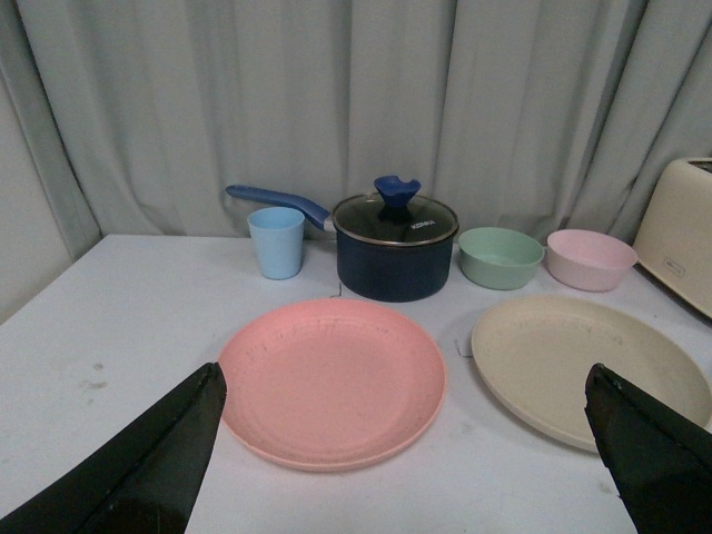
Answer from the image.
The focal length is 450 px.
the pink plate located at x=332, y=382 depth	46 cm
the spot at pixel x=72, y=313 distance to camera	55 cm
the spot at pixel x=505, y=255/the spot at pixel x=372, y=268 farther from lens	The spot at pixel x=505, y=255
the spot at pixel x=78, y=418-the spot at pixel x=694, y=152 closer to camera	The spot at pixel x=78, y=418
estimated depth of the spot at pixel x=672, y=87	57 cm
